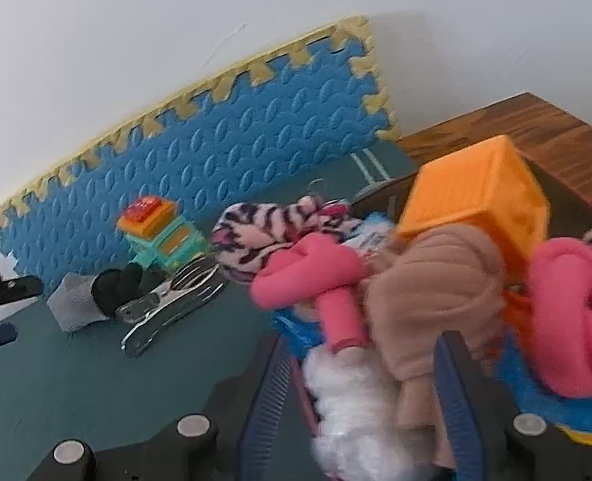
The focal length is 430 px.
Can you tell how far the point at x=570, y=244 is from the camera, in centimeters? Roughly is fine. 13
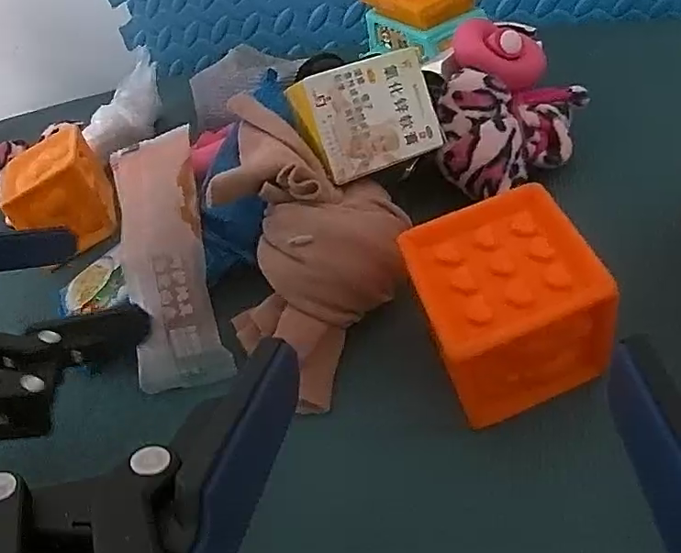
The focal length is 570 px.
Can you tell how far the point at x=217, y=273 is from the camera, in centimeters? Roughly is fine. 25
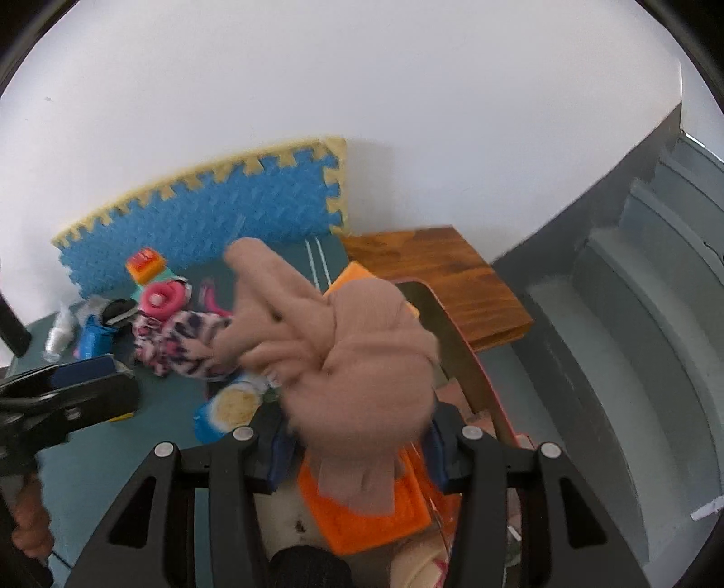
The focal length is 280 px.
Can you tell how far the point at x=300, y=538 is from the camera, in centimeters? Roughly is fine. 14
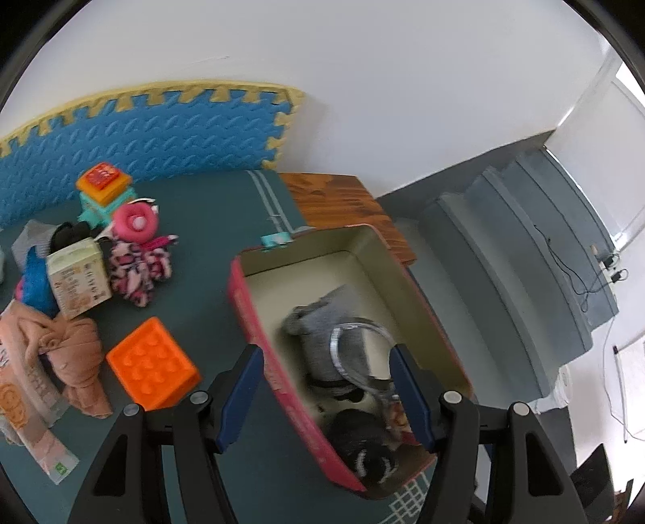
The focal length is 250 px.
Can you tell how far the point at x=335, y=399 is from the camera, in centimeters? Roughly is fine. 23
